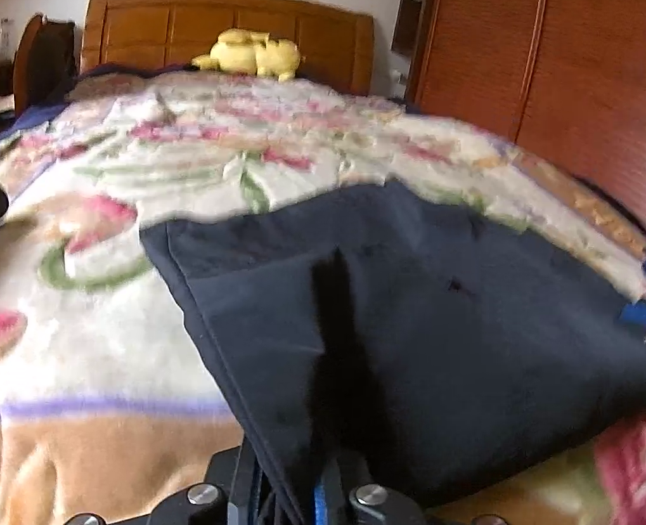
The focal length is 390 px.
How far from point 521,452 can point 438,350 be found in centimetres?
6.7

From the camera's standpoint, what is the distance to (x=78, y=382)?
0.491 ft

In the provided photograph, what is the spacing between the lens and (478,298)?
0.236 meters

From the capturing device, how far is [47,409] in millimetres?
130

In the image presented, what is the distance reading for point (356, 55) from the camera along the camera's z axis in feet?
5.902

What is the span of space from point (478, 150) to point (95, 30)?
1.648 m

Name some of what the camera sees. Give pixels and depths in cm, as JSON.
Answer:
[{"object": "garment", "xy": [425, 304], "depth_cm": 22.0}, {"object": "plush floral blanket", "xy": [64, 342], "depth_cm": 17.5}]

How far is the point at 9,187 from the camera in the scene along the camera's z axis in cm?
37.3

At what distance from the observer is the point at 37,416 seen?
124 mm

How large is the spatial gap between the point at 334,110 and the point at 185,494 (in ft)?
4.170

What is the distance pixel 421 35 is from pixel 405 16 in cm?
36.2

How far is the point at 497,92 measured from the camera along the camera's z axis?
1.189 m

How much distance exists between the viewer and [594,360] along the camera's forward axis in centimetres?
19.1

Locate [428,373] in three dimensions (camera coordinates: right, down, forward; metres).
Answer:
(0.051, 0.051, 0.174)

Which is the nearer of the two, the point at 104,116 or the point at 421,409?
the point at 421,409

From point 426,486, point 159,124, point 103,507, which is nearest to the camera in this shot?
point 103,507

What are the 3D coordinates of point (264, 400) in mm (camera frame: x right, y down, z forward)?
(-16, 38, 103)
